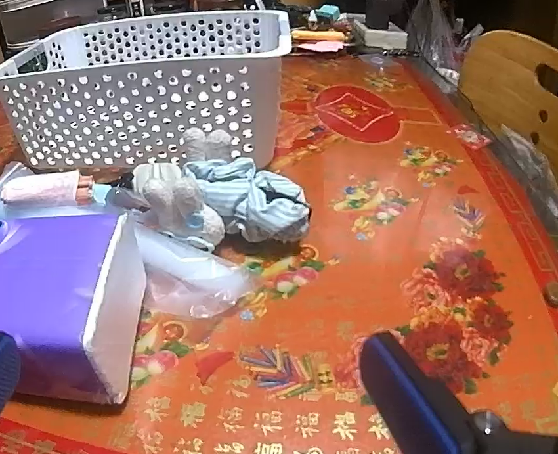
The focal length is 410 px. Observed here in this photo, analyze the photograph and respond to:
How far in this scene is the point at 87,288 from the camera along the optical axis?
7.01 inches

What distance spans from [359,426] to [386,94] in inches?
19.07

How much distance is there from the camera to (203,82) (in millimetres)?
309

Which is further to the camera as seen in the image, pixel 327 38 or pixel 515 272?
pixel 327 38

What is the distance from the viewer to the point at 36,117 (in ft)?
1.07

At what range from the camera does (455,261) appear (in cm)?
31.0

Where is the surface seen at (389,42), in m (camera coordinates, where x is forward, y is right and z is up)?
(0.754, 0.245, 0.371)

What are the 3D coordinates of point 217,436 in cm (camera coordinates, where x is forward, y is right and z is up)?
(20.1, -2.9, -11.6)

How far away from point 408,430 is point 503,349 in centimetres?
21.0

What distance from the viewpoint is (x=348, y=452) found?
0.20 metres

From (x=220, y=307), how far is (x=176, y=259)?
45 millimetres

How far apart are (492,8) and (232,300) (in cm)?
109.4

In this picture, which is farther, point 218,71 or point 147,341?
point 218,71

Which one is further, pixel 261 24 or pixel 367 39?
pixel 367 39

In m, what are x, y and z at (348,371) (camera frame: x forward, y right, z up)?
(0.237, 0.046, -0.088)

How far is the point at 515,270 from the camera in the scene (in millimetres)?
303

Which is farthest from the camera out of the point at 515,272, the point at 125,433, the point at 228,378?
the point at 515,272

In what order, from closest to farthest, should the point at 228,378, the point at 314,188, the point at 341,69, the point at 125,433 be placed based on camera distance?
the point at 125,433 → the point at 228,378 → the point at 314,188 → the point at 341,69

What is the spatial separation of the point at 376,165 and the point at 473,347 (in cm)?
22.0

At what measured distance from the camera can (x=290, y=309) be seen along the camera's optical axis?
0.892 ft

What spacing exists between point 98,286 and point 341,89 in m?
0.49

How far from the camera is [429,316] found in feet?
0.88

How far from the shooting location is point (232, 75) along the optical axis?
0.31m
